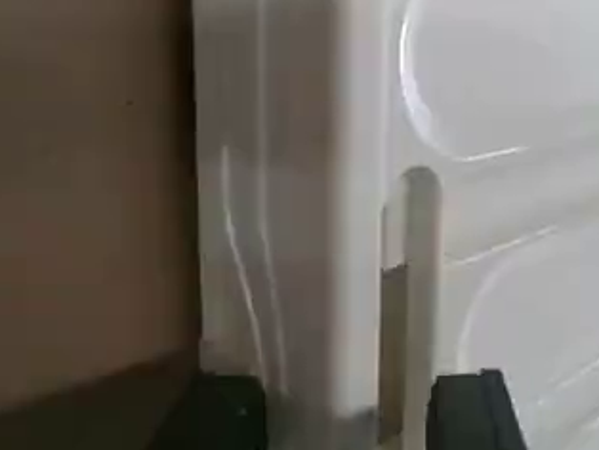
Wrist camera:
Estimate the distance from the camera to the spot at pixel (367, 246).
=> ~141 millimeters
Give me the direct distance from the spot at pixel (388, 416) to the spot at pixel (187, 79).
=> ~99 millimeters
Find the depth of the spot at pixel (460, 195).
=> ~184 millimeters
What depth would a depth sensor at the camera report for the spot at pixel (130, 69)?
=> ~156 millimeters
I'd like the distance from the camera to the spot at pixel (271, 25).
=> ~138 millimeters
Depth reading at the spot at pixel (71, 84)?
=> ~149 millimeters
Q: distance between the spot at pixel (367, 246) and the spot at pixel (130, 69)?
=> ~61 millimeters
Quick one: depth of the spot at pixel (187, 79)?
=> ~164 millimeters
